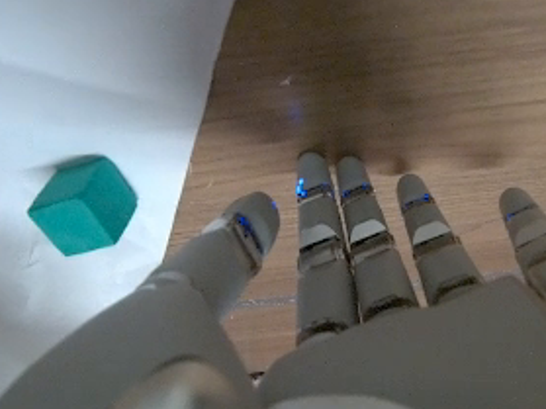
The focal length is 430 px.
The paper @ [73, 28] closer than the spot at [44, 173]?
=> yep
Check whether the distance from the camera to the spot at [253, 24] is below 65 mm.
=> nope
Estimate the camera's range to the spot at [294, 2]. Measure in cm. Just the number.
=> 13.0
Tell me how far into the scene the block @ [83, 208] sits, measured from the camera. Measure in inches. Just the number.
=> 6.7
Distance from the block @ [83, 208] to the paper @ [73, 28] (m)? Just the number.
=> 0.060
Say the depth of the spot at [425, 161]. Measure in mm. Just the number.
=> 195
